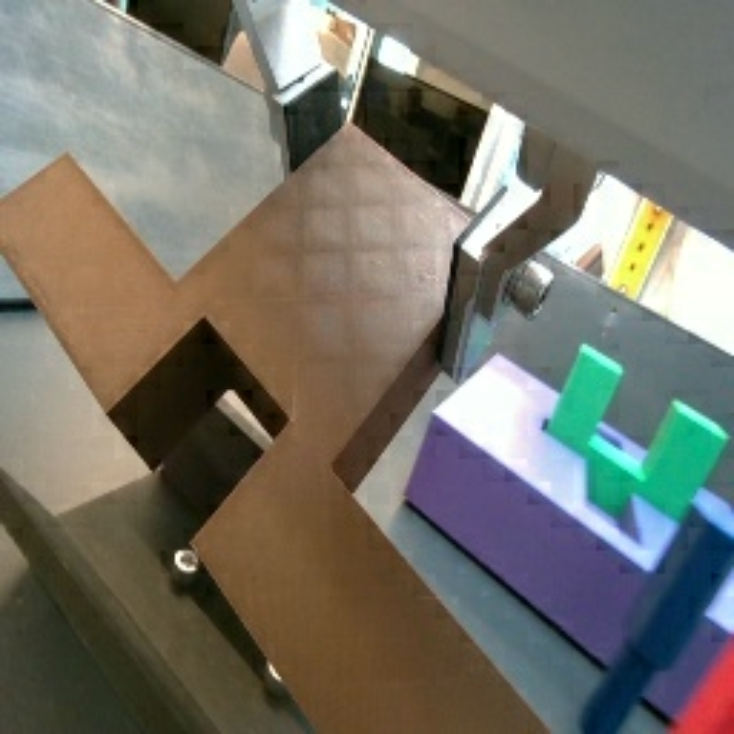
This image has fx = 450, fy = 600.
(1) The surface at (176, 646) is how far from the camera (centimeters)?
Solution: 15.8 cm, roughly.
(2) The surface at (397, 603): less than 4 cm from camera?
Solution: No
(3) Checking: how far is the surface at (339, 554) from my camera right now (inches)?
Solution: It's 3.5 in away.
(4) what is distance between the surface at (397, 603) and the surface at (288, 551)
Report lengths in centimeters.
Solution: Around 2.3 cm, point to point.
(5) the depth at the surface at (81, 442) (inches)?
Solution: Its depth is about 8.7 in.
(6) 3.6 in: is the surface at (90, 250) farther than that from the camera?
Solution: Yes
